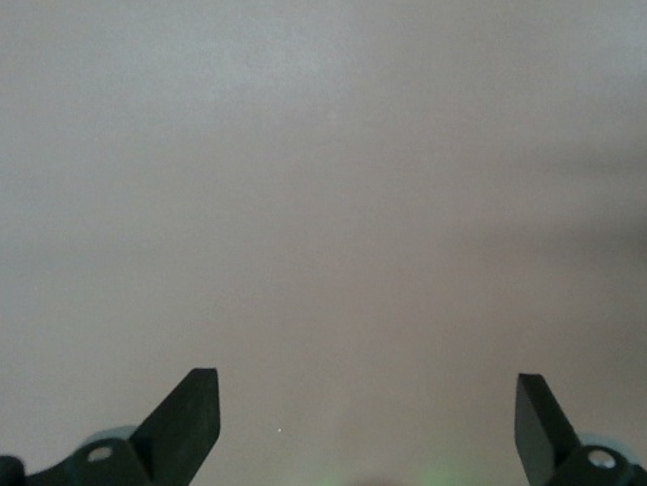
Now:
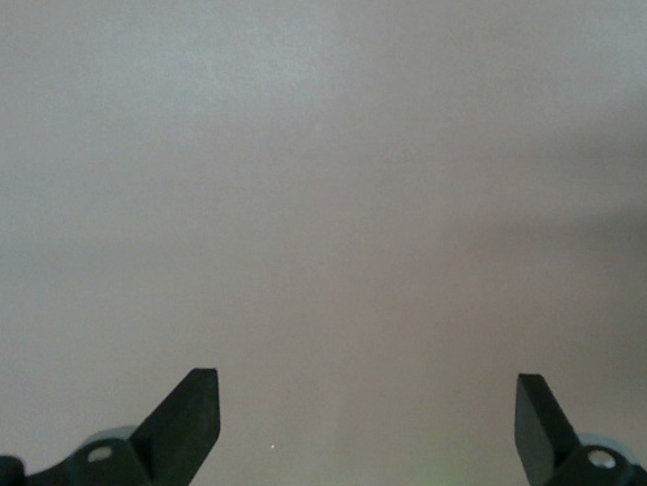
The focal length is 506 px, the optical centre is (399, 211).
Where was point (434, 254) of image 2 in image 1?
[442, 243]
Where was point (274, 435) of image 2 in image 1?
[280, 420]
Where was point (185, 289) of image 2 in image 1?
[197, 273]
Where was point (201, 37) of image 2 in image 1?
[219, 25]
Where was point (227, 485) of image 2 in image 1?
[233, 469]
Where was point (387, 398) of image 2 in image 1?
[393, 384]
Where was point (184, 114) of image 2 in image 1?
[201, 100]
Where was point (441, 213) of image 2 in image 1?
[451, 202]
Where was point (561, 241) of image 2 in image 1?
[567, 232]
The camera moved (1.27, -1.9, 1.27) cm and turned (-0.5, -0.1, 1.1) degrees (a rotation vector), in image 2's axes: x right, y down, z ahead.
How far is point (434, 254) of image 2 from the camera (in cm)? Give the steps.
Same point in image 1: (442, 243)
Lens distortion: small
With the camera's turn undone = (442, 243) rotated by (0.5, 0.1, -1.1) degrees = (443, 238)
Disparity in y = 238 - 254 = -16 px
Pixels from centre = 238 - 211 = 27 px
Depth = (focal length · move down - pixels from centre · move ahead) / disparity = (506 · (-1.9) - 27 · 1.27) / (-16) = (-961.4 - 34.29) / (-16) = -995.69 / (-16) = 62.2 cm
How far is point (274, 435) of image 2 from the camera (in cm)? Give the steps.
Same point in image 1: (280, 420)
Lens distortion: small
With the camera's turn undone = (280, 420) rotated by (0.5, 0.1, -1.1) degrees = (285, 417)
Disparity in y = 417 - 435 = -18 px
Pixels from centre = 417 - 211 = 206 px
Depth = (focal length · move down - pixels from centre · move ahead) / disparity = (506 · (-1.9) - 206 · 1.27) / (-18) = (-961.4 - 261.62) / (-18) = -1223.02 / (-18) = 67.9 cm
